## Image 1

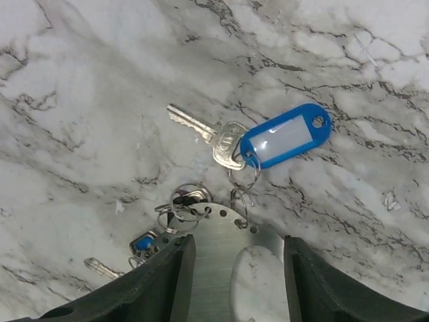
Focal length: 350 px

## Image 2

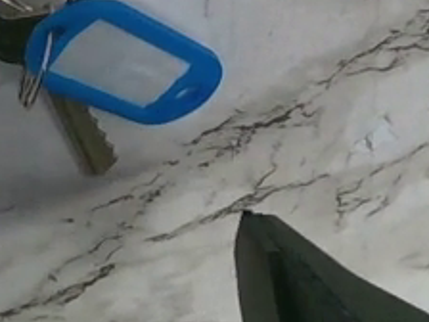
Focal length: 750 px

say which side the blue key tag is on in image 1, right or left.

right

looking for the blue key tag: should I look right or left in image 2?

left

